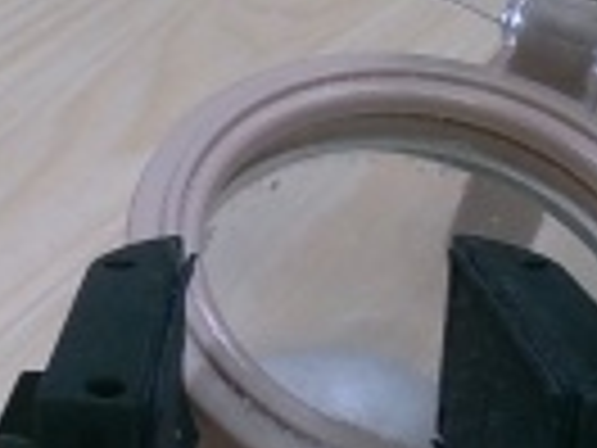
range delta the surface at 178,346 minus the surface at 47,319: -12.9 cm
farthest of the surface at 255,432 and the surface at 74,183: The surface at 74,183
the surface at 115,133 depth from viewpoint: 27.2 cm
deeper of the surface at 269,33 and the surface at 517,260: The surface at 269,33
